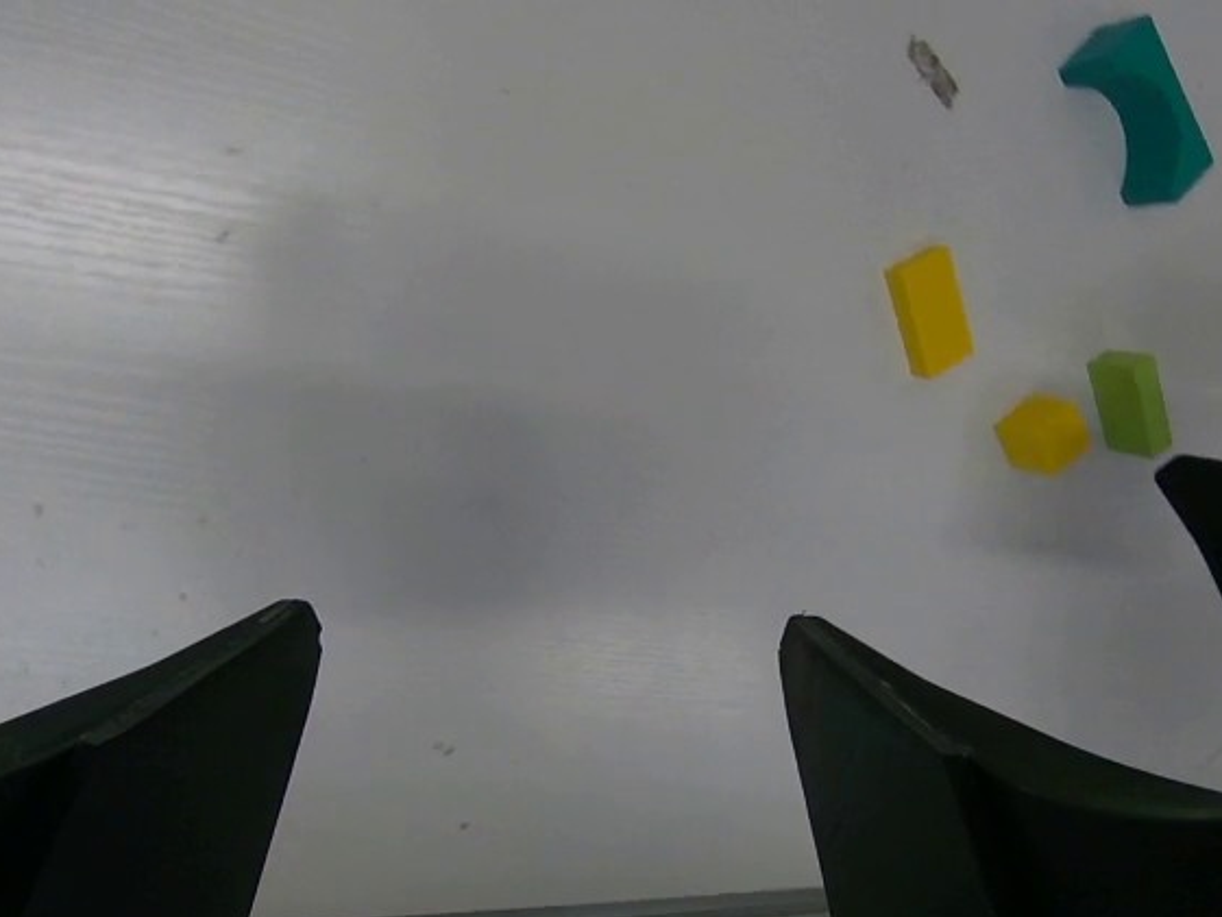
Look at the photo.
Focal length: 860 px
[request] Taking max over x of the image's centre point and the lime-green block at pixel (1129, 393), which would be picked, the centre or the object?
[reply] the object
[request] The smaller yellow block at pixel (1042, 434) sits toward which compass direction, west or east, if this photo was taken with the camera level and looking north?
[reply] east
